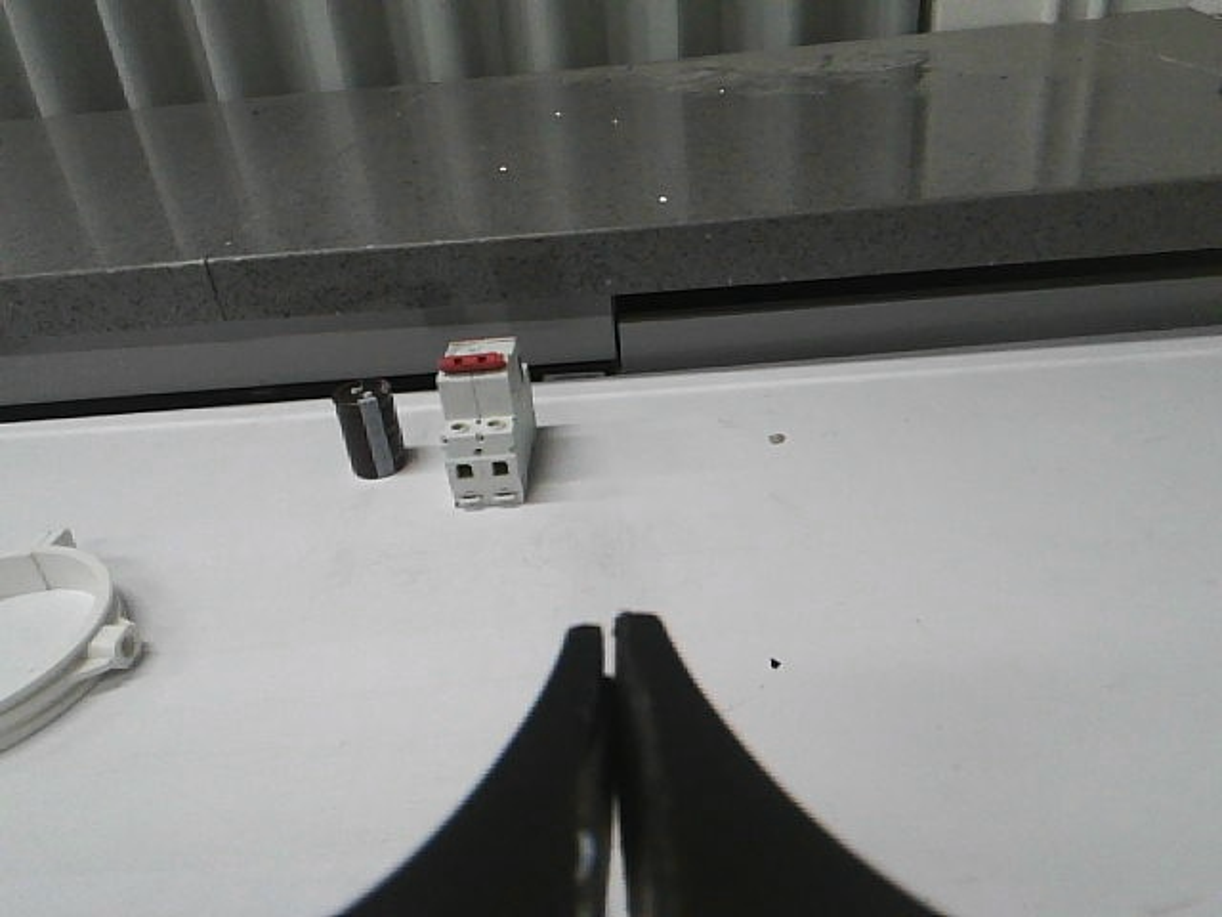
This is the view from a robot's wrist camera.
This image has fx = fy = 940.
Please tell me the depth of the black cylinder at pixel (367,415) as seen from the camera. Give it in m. 0.485
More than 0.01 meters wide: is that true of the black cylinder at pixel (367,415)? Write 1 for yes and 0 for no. 1
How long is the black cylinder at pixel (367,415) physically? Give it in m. 0.051
